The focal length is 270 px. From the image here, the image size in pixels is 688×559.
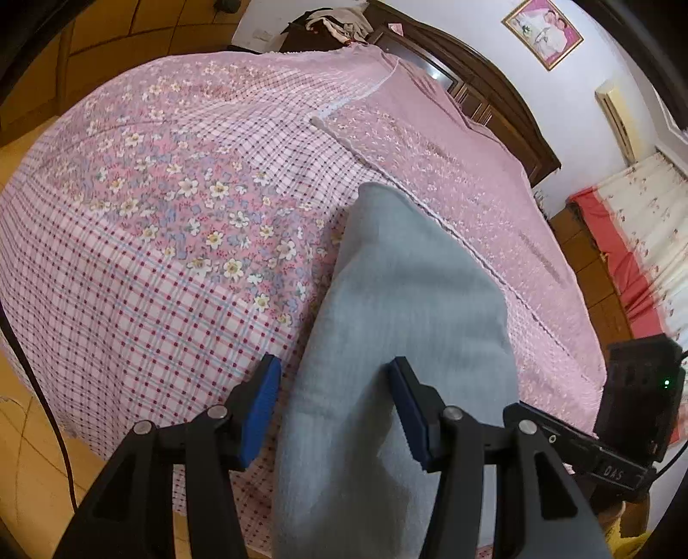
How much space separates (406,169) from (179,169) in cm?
21.7

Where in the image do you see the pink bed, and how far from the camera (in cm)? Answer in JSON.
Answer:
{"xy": [172, 258], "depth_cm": 10.8}

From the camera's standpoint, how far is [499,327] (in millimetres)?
161

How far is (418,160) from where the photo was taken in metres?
0.285

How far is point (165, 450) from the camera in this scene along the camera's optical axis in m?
0.060

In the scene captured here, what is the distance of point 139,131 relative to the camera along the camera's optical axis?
0.340 feet

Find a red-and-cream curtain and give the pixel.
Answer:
(637,241)

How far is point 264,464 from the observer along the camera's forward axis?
0.097 meters

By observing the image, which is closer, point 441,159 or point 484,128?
point 441,159

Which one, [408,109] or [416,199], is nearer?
[416,199]

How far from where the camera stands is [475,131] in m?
1.242

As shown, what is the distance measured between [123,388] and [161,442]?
0.058m

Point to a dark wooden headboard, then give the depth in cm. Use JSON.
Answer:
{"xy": [495, 95], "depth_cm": 125.3}

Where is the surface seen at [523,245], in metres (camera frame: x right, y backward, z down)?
(0.343, -0.375, -0.086)

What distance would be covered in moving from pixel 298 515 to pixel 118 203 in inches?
6.57

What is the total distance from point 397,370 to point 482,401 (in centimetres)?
7.8

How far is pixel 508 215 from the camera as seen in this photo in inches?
15.63

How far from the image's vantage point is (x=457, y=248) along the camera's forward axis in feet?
0.554

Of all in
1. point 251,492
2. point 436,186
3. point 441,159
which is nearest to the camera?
point 251,492

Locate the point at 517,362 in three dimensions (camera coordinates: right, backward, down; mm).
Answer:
(177, -201, 66)
